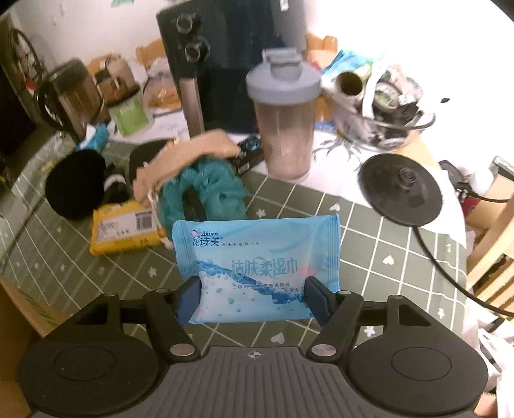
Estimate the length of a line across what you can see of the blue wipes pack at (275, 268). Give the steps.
Actual span ~ 10.4 cm
Opposite edges: (180, 273), (339, 266)
Span in the image = sqrt((339 - 180)**2 + (273 - 266)**2) = 159 px
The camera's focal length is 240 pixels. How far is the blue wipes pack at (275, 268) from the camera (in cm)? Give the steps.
Distance = focal length * actual span / span in the image = 240 * 10.4 / 159 = 15.7 cm
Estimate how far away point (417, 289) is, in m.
0.242
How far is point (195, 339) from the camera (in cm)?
25.0
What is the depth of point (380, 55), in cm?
28.1
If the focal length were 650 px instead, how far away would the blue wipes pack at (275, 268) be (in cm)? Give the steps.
Distance = focal length * actual span / span in the image = 650 * 10.4 / 159 = 42.5 cm
